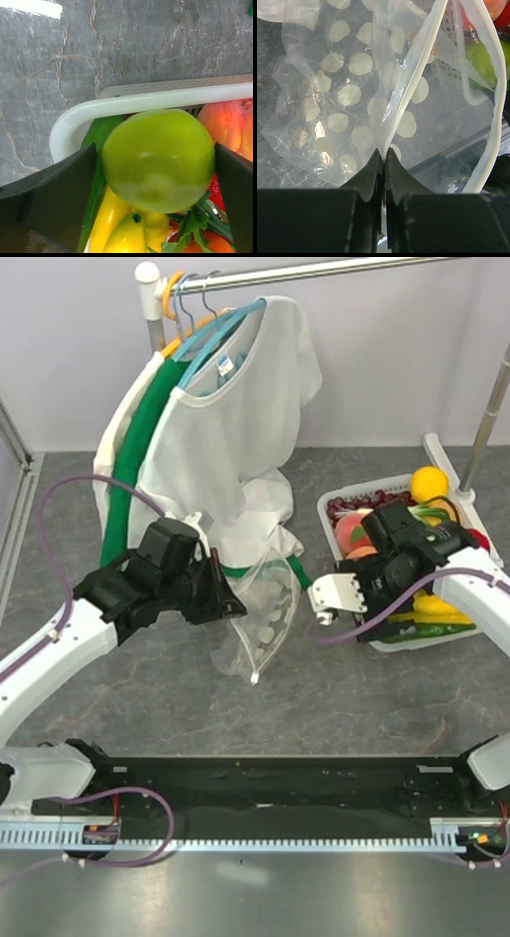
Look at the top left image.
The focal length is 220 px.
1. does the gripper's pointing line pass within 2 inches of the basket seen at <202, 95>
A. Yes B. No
A. Yes
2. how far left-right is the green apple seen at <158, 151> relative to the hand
0.1 inches right
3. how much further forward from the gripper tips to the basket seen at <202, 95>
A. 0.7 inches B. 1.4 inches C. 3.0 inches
B. 1.4 inches
